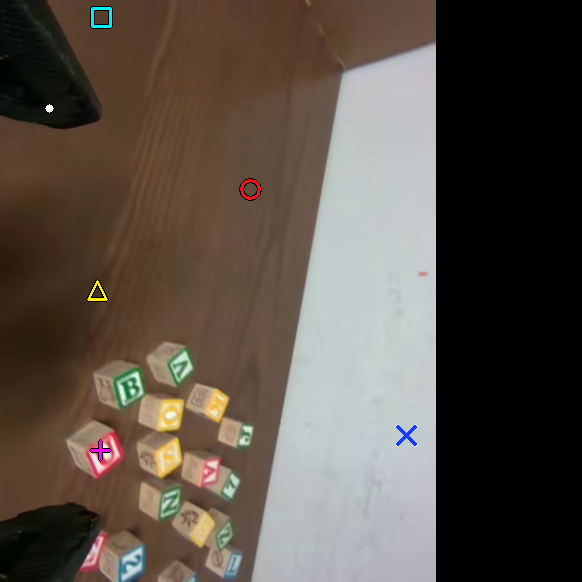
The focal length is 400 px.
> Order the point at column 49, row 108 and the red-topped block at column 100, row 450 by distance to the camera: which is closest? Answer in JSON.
{"result": "point at column 49, row 108"}
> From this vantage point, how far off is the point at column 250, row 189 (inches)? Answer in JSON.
{"result_in": 19.7}
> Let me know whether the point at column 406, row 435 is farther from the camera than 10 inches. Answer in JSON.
{"result": true}
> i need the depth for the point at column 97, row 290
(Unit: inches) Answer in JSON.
{"result_in": 13.4}
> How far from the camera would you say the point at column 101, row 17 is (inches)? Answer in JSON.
{"result_in": 13.1}
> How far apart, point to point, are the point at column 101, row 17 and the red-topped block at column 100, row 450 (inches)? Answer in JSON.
{"result_in": 14.0}
